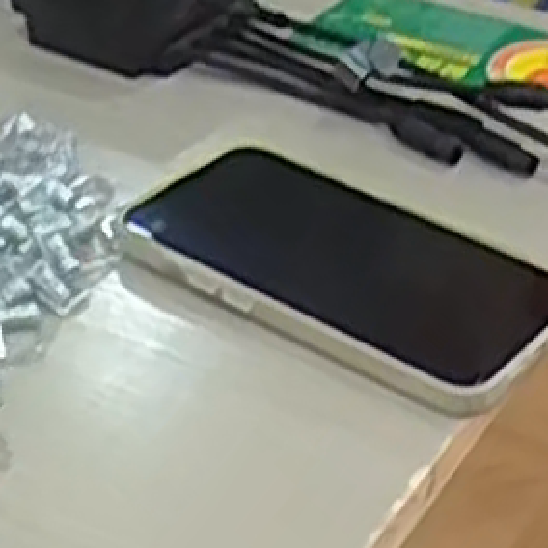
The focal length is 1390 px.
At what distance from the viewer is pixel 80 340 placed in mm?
432

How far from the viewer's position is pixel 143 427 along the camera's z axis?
0.399m

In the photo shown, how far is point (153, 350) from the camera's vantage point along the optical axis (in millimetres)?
426

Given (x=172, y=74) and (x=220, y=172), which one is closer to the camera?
(x=220, y=172)

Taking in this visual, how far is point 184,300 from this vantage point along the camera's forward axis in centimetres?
44.4

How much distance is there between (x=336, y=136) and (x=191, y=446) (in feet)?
0.585

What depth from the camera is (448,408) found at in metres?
0.398

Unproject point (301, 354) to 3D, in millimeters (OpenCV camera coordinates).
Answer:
(9, 24, 420)

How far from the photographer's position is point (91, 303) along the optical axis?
44.5cm

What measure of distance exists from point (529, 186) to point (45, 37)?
0.218m

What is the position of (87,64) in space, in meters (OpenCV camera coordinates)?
(-0.076, -0.087, 0.584)

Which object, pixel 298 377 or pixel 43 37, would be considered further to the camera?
pixel 43 37

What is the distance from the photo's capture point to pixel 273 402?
407 millimetres

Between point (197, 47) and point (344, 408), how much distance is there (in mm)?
224

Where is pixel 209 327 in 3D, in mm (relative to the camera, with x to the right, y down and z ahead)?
(-20, 16, 433)

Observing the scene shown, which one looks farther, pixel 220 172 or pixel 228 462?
pixel 220 172

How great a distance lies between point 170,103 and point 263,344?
167 millimetres

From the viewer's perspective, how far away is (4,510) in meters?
0.374

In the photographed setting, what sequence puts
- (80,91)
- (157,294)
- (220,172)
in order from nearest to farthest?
(157,294) < (220,172) < (80,91)

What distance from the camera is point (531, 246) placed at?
18.71 inches

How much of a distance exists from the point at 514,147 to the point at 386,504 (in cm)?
18.6

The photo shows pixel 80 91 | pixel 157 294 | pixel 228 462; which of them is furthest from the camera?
pixel 80 91

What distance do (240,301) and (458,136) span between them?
0.131 meters
